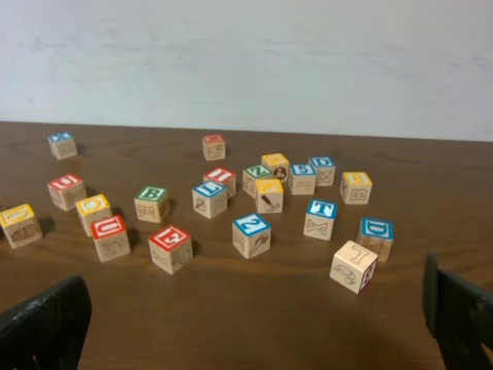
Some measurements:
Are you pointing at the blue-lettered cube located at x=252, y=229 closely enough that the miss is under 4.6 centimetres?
No.
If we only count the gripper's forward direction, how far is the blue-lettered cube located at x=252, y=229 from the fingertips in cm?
21.0
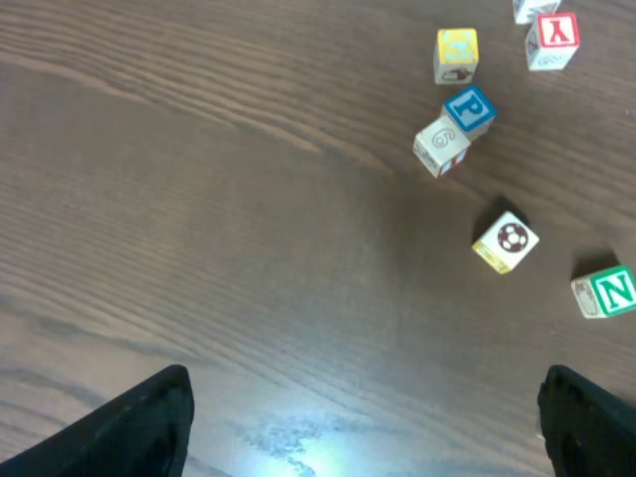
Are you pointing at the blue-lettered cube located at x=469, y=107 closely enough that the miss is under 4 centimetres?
No.
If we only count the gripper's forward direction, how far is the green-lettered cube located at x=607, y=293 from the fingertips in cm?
17.5
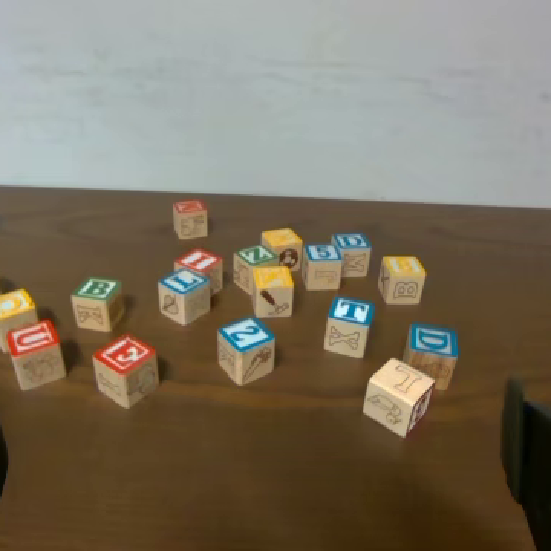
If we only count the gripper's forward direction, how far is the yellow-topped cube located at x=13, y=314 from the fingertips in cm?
23.5
